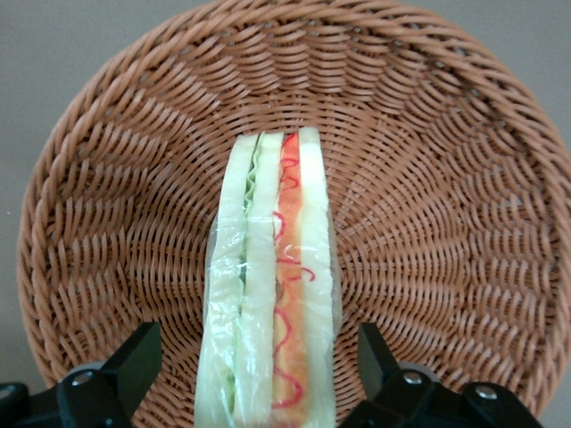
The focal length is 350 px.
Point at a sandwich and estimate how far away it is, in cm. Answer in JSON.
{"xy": [268, 285], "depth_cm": 13.4}
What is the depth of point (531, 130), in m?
0.165
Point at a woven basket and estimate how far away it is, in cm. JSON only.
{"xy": [428, 179], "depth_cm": 21.2}
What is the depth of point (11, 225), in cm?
22.5
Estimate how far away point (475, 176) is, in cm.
20.2
